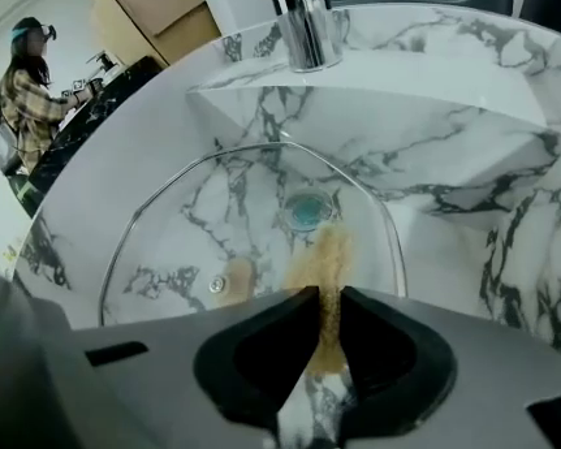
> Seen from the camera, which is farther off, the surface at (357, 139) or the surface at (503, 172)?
The surface at (357, 139).
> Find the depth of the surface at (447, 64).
8 cm.
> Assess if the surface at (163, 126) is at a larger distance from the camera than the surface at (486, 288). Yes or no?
Yes.
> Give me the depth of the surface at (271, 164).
28 cm.
